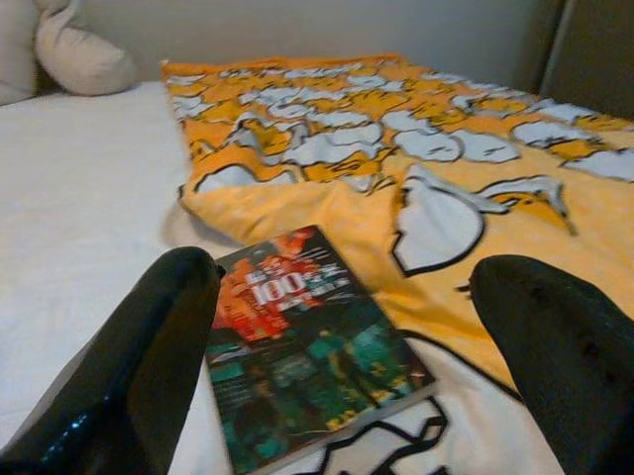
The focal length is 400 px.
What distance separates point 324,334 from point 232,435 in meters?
0.091

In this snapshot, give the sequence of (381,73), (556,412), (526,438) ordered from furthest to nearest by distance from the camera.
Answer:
(381,73)
(526,438)
(556,412)

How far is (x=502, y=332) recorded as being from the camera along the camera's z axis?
3.60 inches

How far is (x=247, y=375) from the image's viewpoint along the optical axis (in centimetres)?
27.2

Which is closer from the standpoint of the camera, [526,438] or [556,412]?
[556,412]

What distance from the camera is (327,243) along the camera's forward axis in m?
0.376

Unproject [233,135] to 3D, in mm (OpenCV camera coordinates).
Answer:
(-136, -159, 642)

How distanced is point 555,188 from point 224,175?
408 mm

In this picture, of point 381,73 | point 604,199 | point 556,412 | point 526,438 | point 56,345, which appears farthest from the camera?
point 381,73

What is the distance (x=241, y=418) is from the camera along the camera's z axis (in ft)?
0.814

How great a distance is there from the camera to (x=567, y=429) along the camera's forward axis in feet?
0.235

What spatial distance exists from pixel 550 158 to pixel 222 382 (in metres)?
0.547

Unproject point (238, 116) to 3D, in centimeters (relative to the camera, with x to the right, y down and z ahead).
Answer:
(-15.9, -23.4, 79.5)

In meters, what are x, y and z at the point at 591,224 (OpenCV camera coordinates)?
(0.292, -0.011, 0.430)

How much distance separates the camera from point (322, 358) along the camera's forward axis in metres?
0.278

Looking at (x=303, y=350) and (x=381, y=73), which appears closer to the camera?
(x=303, y=350)

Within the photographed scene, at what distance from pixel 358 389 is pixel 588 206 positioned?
0.372 metres

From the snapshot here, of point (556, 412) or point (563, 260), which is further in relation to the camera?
point (563, 260)

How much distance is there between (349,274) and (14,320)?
284 mm

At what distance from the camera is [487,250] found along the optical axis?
13.06 inches

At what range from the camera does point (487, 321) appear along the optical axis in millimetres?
98

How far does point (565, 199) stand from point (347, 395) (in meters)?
0.378

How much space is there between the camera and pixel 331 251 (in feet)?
1.203
